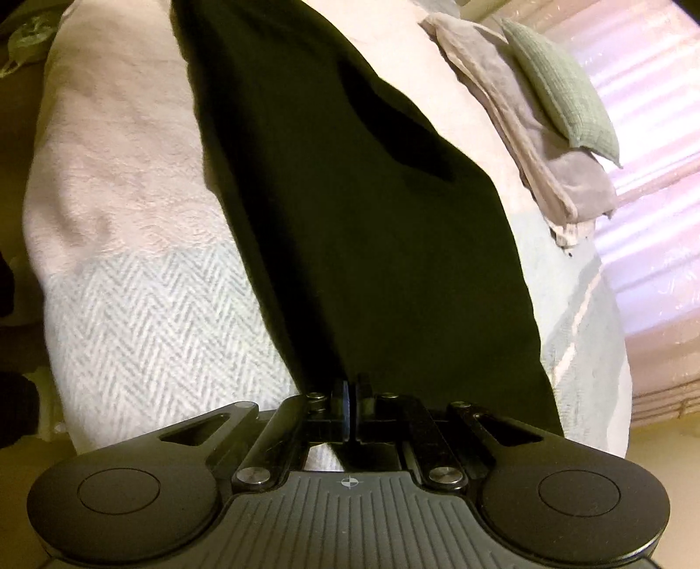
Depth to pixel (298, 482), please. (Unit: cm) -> 5.5 cm
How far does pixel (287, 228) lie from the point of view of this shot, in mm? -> 169 mm
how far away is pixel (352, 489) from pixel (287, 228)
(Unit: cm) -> 14.0 cm
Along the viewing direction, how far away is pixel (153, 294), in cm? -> 12.8 cm
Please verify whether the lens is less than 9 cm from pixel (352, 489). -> yes
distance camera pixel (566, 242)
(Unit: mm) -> 612 mm
